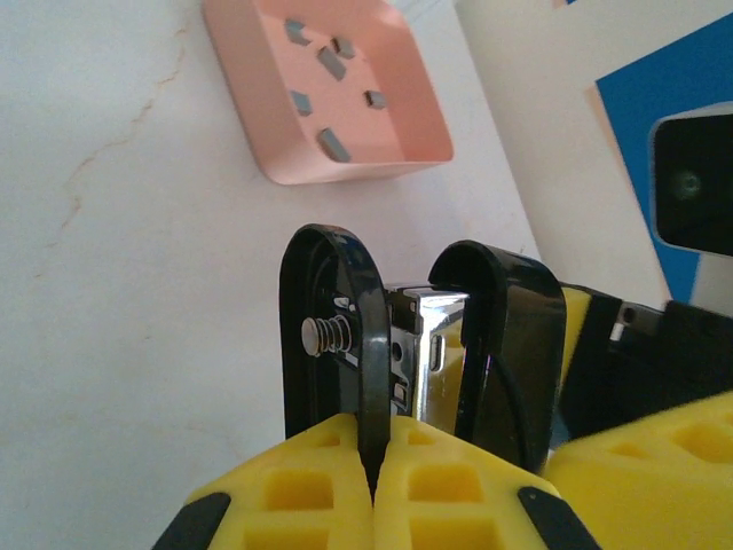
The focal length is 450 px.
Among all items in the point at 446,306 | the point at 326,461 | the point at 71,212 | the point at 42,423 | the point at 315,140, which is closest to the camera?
the point at 326,461

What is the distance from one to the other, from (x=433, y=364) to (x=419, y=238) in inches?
10.99

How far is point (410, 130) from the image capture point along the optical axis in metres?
0.372

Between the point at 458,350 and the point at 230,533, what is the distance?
5.9cm

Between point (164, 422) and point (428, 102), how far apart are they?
301 millimetres

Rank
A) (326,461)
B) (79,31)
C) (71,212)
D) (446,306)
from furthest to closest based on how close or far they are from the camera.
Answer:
(79,31)
(71,212)
(446,306)
(326,461)

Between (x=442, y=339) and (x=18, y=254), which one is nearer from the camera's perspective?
(x=442, y=339)

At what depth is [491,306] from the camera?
10.0 centimetres

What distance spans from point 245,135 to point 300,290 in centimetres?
16.5

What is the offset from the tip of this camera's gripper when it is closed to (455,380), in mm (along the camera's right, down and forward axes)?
(18, -11, 5)

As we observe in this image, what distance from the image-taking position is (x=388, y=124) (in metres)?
0.376

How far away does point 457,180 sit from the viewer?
463mm

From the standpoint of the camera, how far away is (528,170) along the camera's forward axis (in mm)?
654

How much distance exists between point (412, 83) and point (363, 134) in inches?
2.65

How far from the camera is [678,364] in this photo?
14.4 centimetres

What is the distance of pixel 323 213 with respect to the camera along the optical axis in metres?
0.284

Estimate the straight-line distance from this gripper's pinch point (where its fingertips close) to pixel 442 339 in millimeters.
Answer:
26

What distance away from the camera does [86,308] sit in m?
0.164

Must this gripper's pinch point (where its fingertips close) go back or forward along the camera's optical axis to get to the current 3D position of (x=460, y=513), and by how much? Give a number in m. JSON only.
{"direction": "back", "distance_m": 0.035}

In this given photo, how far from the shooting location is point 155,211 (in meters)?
0.195

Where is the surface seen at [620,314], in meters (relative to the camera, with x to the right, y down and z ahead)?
(0.099, 0.016, 0.174)

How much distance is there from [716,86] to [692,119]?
534 millimetres

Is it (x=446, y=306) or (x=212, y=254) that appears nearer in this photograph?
(x=446, y=306)

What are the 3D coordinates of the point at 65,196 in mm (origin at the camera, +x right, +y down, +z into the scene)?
(-114, -29, 169)

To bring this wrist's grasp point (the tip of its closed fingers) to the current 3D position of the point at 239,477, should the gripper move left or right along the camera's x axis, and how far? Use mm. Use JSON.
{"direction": "left", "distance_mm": 21}

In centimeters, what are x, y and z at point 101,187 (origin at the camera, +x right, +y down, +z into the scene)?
(-10.7, -3.5, 18.0)
